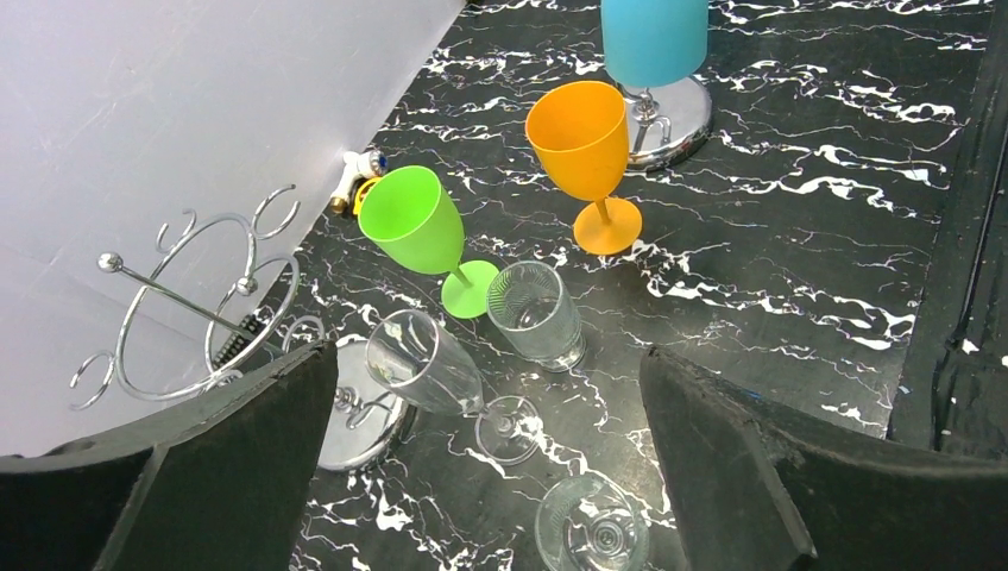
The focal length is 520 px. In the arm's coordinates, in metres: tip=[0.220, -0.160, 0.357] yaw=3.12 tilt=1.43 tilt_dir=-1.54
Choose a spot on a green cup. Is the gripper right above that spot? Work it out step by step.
Green cup: pixel (410, 244)
Going straight down, the gripper lands at: (631, 511)
Offset right in the picture ≈ -0.142 m
Offset up in the picture ≈ 0.203 m
Picture right, in the arm's axes = (cos(yaw), sin(yaw)) = (cos(3.12), sin(3.12)) = (-1.000, 0.022)
Picture up, in the arm's axes = (-sin(yaw), cos(yaw)) = (-0.022, -1.000)
Move = offset right · picture right + offset up · picture up = -0.142 · (-1.000, 0.022) + 0.203 · (-0.022, -1.000) = (0.138, -0.206) m
Target = tip + move = (0.220, -0.160) + (0.138, -0.206) = (0.358, -0.366) m
Length of the move = √(0.138² + (-0.206)²) = 0.248 m
Lined up (within 0.02 m)? 0.248 ≥ 0.02, so no
